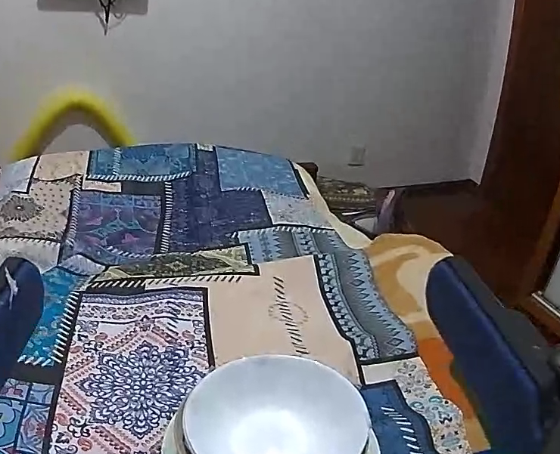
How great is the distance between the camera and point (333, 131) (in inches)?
82.95

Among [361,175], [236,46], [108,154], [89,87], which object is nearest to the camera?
[108,154]

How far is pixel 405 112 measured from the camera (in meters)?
2.23

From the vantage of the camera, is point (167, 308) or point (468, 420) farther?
point (167, 308)

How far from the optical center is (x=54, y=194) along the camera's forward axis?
916mm

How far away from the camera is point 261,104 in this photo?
1.90 meters

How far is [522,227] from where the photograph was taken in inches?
89.29

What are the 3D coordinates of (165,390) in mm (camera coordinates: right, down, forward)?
(-117, 180, 471)

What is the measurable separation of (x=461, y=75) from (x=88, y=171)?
2.02m

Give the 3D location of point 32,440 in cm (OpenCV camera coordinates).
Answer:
(-23.1, 22.5, 37.9)

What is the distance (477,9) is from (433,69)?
1.462ft

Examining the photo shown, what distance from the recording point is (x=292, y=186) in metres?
1.07

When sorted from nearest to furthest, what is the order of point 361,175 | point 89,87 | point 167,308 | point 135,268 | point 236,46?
point 167,308 < point 135,268 < point 89,87 < point 236,46 < point 361,175

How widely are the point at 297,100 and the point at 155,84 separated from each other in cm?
62.0

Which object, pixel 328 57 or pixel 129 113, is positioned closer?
pixel 129 113

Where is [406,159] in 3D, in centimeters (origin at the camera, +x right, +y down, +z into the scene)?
(67.3, -33.7, 238.4)

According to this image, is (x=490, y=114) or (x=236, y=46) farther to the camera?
(x=490, y=114)

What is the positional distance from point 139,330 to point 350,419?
29.7 centimetres

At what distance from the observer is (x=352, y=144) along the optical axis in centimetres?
218.7

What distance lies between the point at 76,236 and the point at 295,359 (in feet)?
1.87

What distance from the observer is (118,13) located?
1.49 m

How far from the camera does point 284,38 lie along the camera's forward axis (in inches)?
70.55

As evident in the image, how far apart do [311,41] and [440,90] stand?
0.83 m
